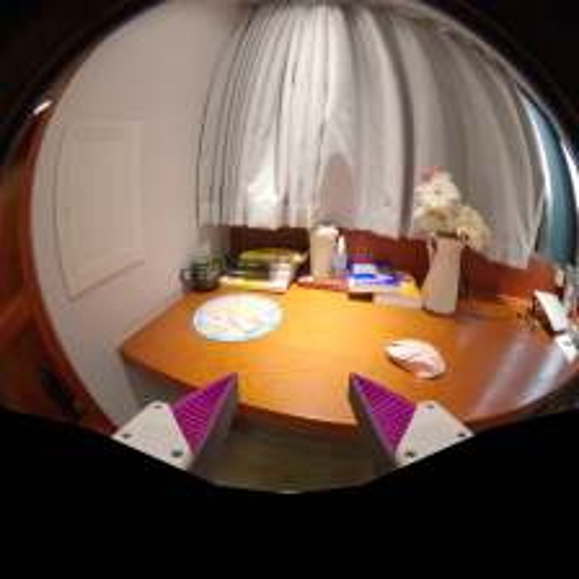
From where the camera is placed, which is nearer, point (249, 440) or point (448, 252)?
point (448, 252)

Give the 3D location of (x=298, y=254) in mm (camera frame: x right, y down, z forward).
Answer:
(26, -105, 691)

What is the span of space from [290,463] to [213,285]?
2.802 feet

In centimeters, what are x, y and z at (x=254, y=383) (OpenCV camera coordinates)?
(-5.9, 15.7, 34.9)

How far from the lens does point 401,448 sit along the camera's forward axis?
2.51 inches

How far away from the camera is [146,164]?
39.7 cm

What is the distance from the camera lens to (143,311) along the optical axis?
0.485 m

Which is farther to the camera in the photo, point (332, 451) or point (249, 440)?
point (249, 440)

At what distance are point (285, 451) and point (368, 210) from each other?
3.535 feet

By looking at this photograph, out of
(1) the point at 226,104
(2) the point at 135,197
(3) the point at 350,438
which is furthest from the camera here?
(1) the point at 226,104

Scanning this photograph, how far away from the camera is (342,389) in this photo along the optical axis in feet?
1.103

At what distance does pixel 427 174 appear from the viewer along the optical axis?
1.498 feet

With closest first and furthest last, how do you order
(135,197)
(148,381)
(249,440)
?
(135,197), (148,381), (249,440)

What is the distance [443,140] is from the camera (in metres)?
0.448

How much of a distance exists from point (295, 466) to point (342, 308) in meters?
0.789

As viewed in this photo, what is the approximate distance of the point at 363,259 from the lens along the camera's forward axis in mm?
769

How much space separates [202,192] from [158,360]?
19.95 inches

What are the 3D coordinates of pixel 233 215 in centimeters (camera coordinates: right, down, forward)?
(-15.8, -20.5, 60.1)

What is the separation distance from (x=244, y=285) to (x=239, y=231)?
28.2cm

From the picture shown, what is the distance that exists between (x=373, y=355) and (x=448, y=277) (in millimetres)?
329

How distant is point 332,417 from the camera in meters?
0.285

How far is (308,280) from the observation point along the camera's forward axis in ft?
2.270
